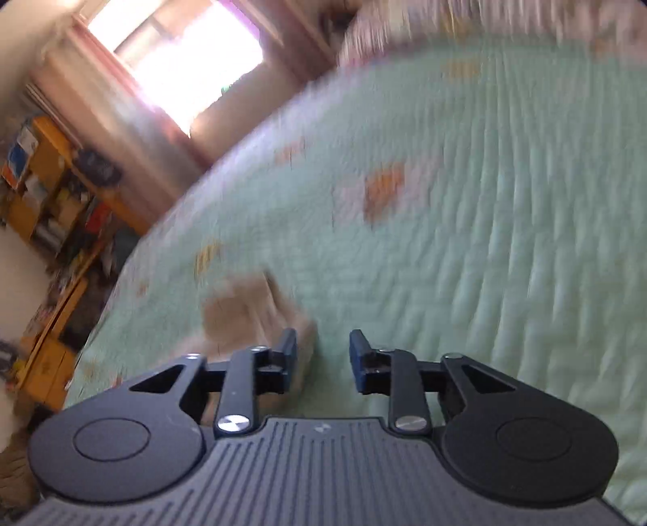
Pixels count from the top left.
viewer distance to pixel column 108, row 325 (metres)	0.9
distance between pixel column 123, row 213 and pixel column 321, row 39 (metres)	2.0
d(pixel column 479, row 264, pixel column 108, row 325) (metres)	1.1
pixel column 479, row 264 distance from lens (metres)	0.2
pixel column 149, row 292 distance from lens (metres)	0.7
pixel column 288, row 17 camera range (metres)	1.7
pixel column 123, row 213 camera range (metres)	2.0
